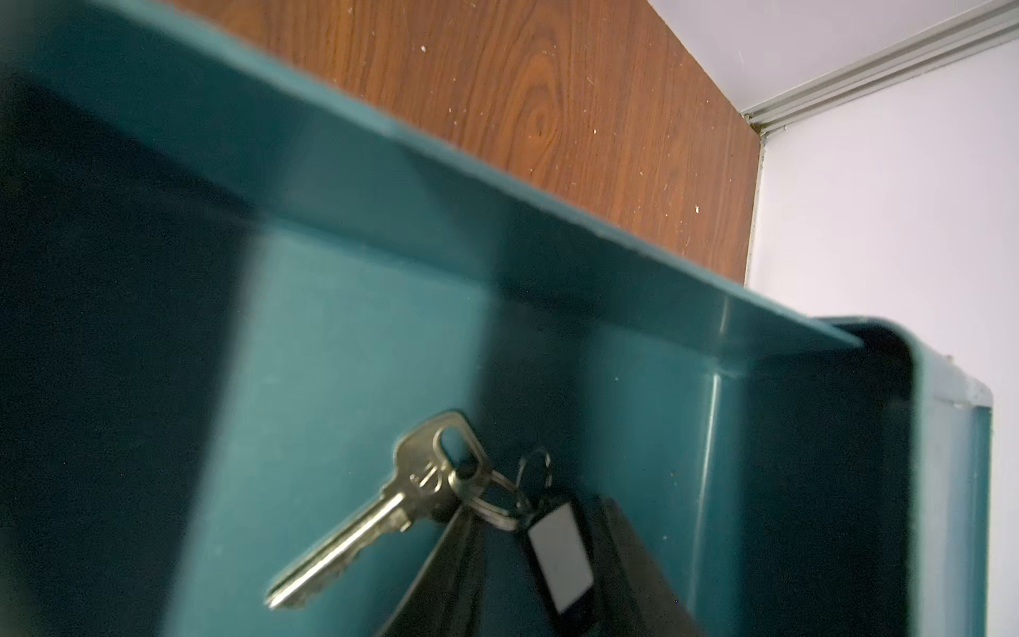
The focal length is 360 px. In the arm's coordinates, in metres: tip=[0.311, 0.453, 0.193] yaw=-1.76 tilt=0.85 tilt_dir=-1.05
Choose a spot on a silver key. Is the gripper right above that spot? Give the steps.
Silver key: pixel (419, 494)
Going straight down, the gripper lands at: (518, 522)
Offset right in the image ≈ -0.020 m
Offset up in the image ≈ 0.006 m
Image right, in the arm's axes = (cos(yaw), sin(yaw)) = (cos(-1.76), sin(-1.76)) = (-0.188, -0.982)
Image up, in the arm's axes = (-sin(yaw), cos(yaw)) = (0.982, -0.188)
Move = offset right · image right + offset up · image up = -0.020 · (-0.188, -0.982) + 0.006 · (0.982, -0.188) = (0.010, 0.019) m
New position = tip + move = (0.311, 0.453) + (0.010, 0.019) = (0.321, 0.472) m
Distance to move = √(0.010² + 0.019²) = 0.021 m
Lined up (within 0.02 m)? 0.021 ≥ 0.02, so no
